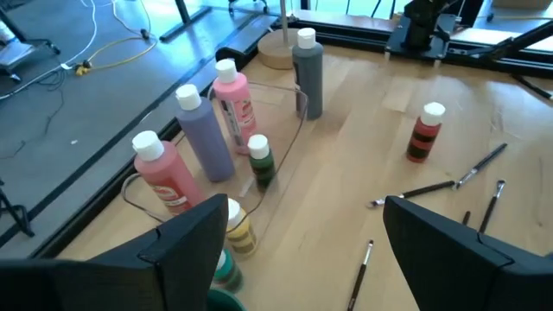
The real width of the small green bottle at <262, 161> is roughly 3 centimetres.
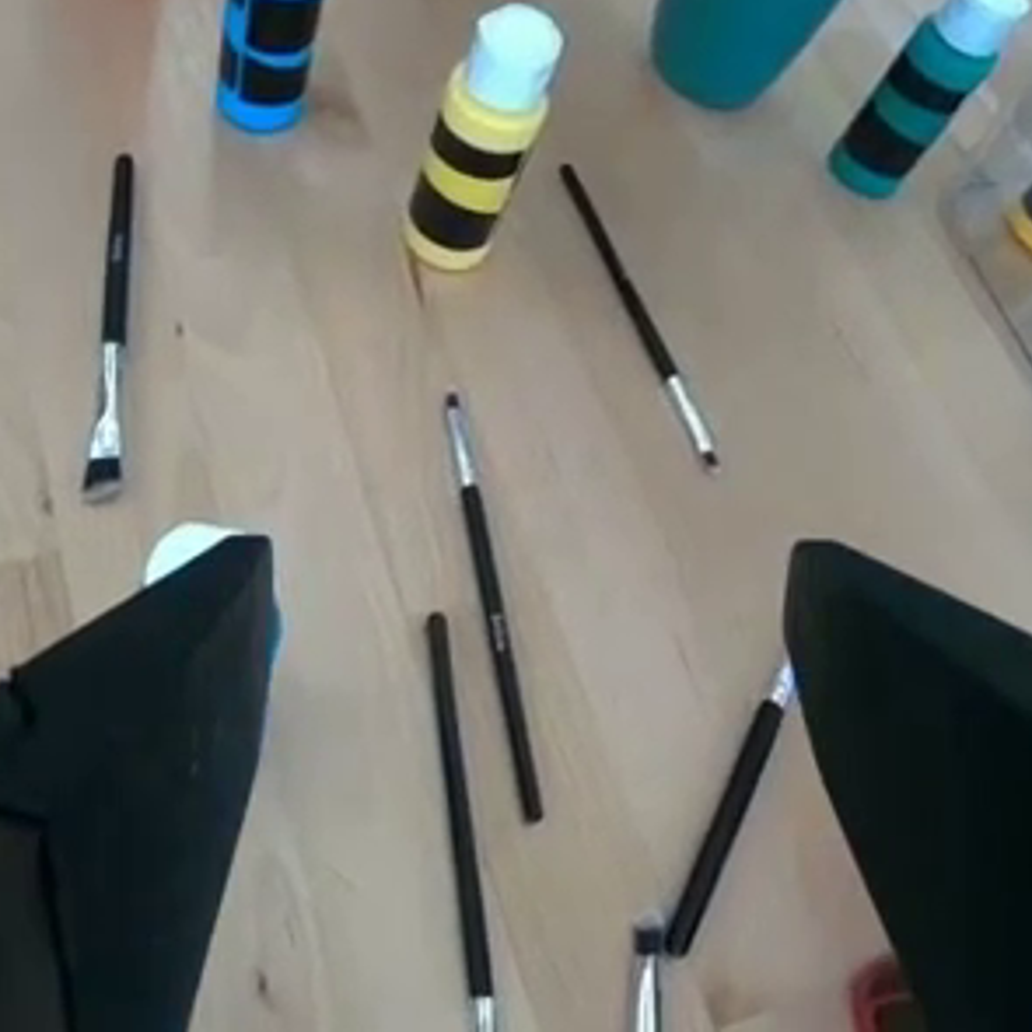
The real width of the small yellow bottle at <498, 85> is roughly 3 centimetres.
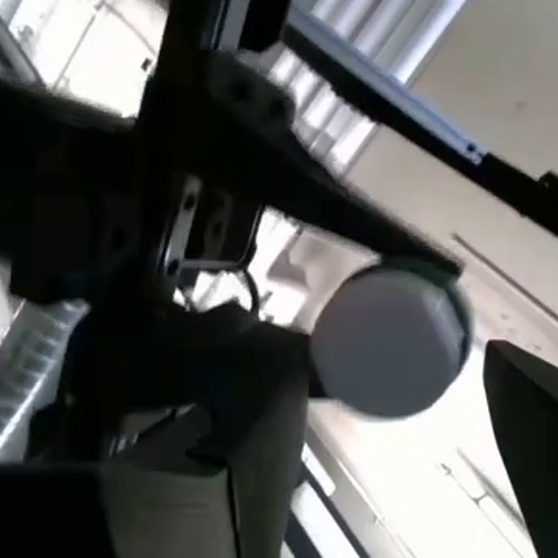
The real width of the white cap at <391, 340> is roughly 3 centimetres.
